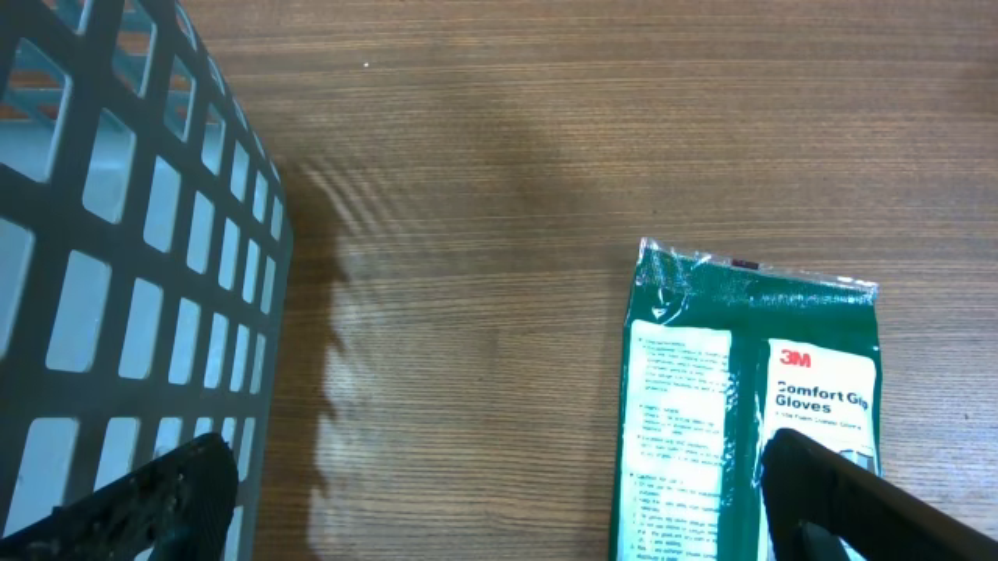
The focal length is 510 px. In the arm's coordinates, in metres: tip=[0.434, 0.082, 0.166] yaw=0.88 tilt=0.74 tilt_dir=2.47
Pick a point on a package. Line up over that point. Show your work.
Package: pixel (750, 363)
Where the gripper would land: (505, 442)
Gap right in the image ≈ 0.127 m
Gap up in the image ≈ 0.038 m
Image right, in the arm's axes = (cos(yaw), sin(yaw)) = (cos(0.88), sin(0.88)) = (0.637, 0.771)
Image up, in the arm's axes = (-sin(yaw), cos(yaw)) = (-0.771, 0.637)
Move = gap right × image right + gap up × image up = 0.127 × (0.637, 0.771) + 0.038 × (-0.771, 0.637) = (0.052, 0.122) m
Target = tip + move = (0.434, 0.082) + (0.052, 0.122) = (0.486, 0.204) m
Length of the move = √(0.052² + 0.122²) = 0.133 m
Lined up before the move (within 0.02 m)? 0.133 ≥ 0.02, so no
